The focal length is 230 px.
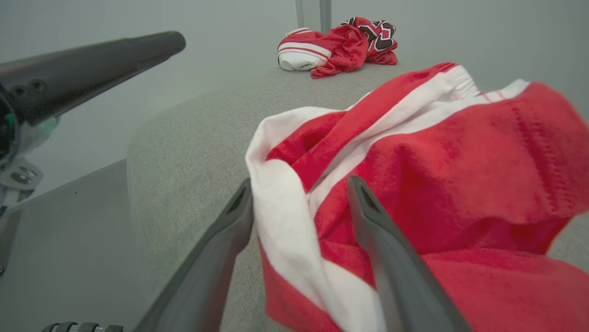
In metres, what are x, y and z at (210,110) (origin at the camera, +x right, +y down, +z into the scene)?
(-0.131, -0.085, 0.355)

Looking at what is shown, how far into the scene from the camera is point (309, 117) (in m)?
0.137

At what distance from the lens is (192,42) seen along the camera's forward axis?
0.706 m

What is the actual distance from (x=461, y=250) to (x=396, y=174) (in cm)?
4.2

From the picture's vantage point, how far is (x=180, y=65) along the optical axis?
0.729 meters

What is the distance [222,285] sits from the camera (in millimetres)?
69

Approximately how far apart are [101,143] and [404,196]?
3.003 feet

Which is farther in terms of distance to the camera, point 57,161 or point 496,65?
point 57,161

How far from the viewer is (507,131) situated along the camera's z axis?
91 millimetres

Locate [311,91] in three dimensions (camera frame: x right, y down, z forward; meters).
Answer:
(0.026, -0.110, 0.342)

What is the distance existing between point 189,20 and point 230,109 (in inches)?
21.08

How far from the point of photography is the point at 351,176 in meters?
0.105

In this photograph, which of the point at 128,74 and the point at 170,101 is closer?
the point at 128,74

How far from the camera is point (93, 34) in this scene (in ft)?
1.878

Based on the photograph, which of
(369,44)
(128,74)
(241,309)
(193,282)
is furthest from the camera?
(369,44)

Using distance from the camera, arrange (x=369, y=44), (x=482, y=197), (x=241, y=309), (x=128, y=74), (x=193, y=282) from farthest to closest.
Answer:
(x=369, y=44), (x=241, y=309), (x=128, y=74), (x=482, y=197), (x=193, y=282)

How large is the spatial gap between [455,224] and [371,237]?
44mm

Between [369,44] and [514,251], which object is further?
[369,44]

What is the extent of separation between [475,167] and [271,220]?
0.087 metres

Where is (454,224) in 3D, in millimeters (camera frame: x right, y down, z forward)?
(68, 25, 94)

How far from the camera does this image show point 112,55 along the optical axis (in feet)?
0.345

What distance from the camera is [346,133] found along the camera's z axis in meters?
0.118

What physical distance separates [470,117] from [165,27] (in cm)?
80.3
